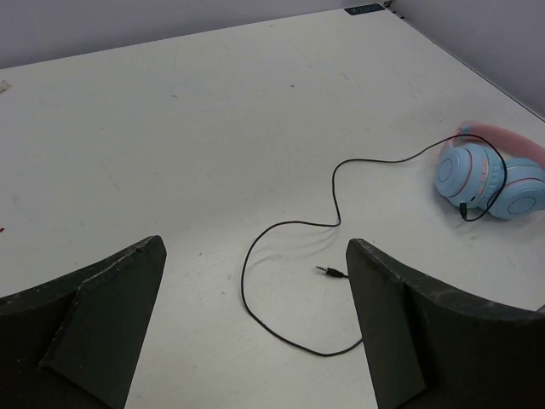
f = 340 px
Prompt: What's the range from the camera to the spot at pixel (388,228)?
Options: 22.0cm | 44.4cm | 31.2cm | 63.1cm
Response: 44.4cm

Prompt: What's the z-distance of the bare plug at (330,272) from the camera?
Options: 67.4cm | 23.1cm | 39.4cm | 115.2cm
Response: 39.4cm

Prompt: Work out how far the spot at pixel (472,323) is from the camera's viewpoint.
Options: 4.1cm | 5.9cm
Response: 5.9cm

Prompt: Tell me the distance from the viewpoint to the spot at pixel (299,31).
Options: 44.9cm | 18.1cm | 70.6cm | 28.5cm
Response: 70.6cm

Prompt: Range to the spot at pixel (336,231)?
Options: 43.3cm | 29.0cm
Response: 43.3cm

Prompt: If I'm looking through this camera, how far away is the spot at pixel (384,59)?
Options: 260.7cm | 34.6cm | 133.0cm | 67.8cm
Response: 67.8cm

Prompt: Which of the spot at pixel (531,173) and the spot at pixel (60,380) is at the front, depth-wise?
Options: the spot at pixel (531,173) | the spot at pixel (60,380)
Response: the spot at pixel (60,380)

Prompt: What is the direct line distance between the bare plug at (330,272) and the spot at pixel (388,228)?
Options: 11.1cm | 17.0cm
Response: 11.1cm

